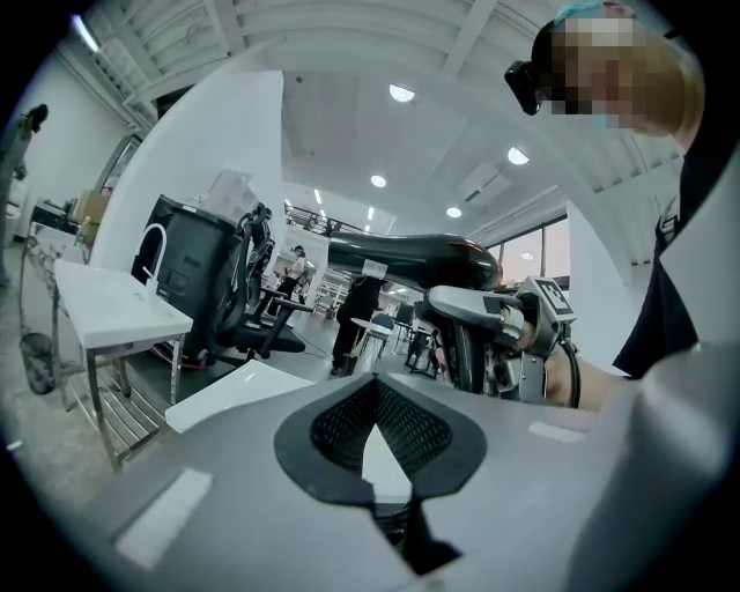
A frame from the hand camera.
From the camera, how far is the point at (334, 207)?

6.12 m

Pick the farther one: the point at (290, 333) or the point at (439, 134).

The point at (439, 134)

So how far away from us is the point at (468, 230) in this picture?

5.78 m

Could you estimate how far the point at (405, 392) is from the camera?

0.08 m

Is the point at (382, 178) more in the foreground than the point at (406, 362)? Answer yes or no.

No

